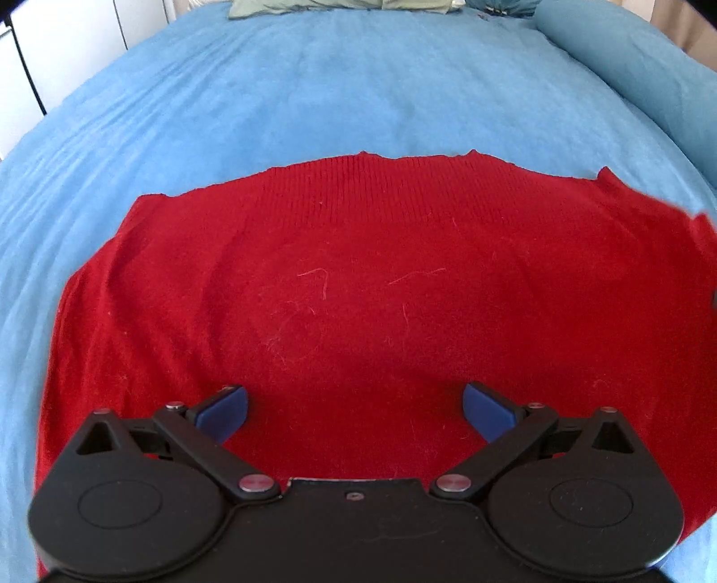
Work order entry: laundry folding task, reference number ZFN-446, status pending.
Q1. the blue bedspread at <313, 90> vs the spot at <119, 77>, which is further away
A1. Comparing the spot at <119, 77> and the blue bedspread at <313, 90>, the more distant object is the spot at <119, 77>.

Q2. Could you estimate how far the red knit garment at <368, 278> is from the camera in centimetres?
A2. Along the camera's viewing axis, the red knit garment at <368, 278> is 15.3 cm out.

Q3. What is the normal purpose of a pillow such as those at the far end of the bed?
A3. A pillow is normally used to support the head while a person rests or sleeps.

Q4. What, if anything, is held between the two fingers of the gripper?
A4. Nothing is held between the gripper's fingers.

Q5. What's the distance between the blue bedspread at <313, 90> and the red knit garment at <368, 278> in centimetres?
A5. distance from the blue bedspread at <313, 90> to the red knit garment at <368, 278> is roughly 23.5 cm

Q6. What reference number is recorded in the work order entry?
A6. The recorded reference number is ZFN-446.

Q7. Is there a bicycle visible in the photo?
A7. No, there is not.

